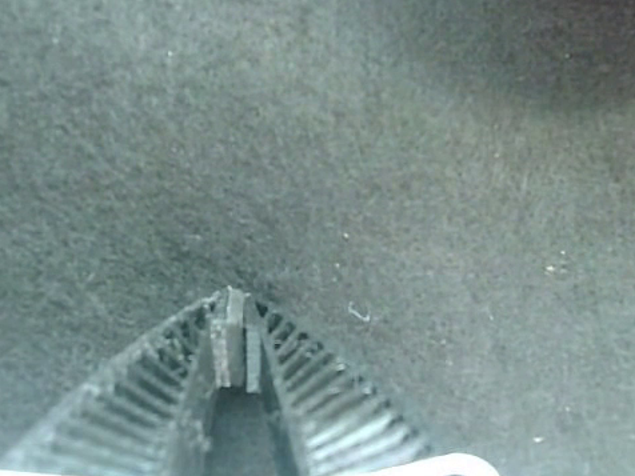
Need depth of the spot at pixel (172,14) from the camera. Answer: 142 millimeters.
Say whether the spot at pixel (82,127) is located less than 70 millimeters from the camera that shot this. Write 1 for yes and 0 for no. Answer: 0
the camera and the spot at pixel (70,179) less than 300 millimeters apart? Write 1 for yes and 0 for no. Answer: 1
Can you tell me which is farther away, the spot at pixel (39,136) or the spot at pixel (615,424)? Answer: The spot at pixel (615,424) is further away.
Give the depth of the spot at pixel (418,168) relative to the camera. Answer: That's 152 millimeters.
Range to the spot at pixel (615,199)? Answer: 159 millimeters, roughly.
How long would a straight line from the spot at pixel (70,179) to the spot at pixel (82,127) be? Answer: Around 13 millimeters.
